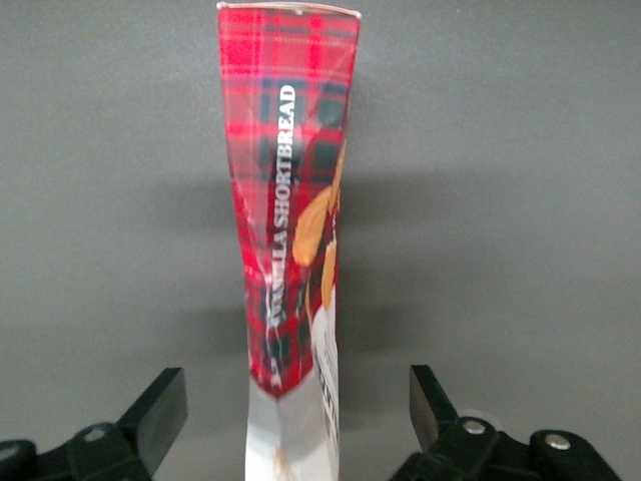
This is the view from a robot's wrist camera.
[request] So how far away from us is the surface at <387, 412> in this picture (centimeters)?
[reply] 26.9 cm
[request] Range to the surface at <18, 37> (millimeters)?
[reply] 199 mm
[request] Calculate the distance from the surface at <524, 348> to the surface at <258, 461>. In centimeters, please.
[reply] 19.6 cm
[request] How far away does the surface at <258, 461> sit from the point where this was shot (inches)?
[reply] 5.7 in
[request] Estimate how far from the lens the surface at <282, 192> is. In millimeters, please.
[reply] 110 mm
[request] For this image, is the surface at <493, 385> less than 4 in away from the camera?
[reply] No
